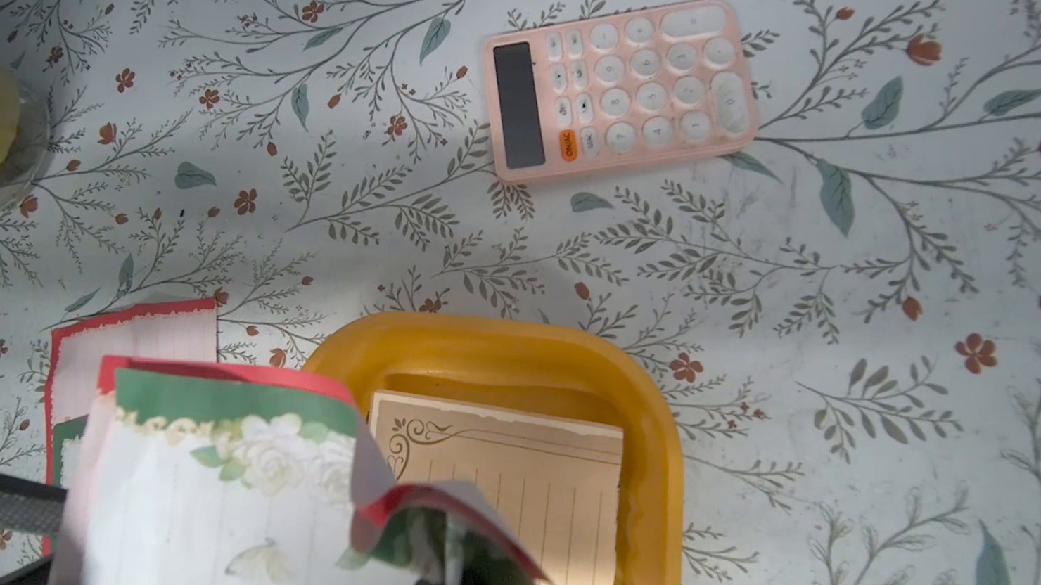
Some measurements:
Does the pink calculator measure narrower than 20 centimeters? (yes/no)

Yes

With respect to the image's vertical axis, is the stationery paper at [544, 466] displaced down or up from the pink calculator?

down

